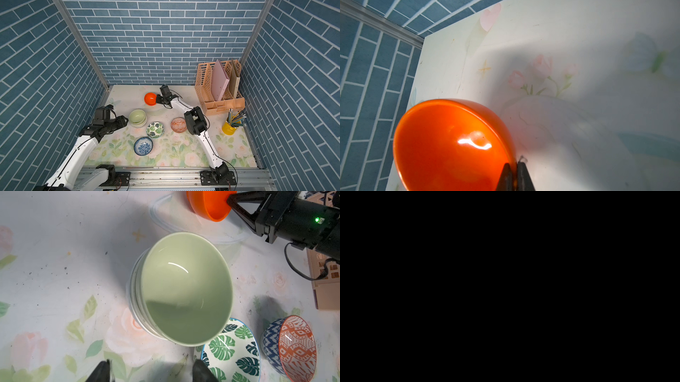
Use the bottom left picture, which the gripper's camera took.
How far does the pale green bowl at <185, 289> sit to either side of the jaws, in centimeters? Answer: right: 4.7
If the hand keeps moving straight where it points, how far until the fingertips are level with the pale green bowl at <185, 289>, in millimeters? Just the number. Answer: 127
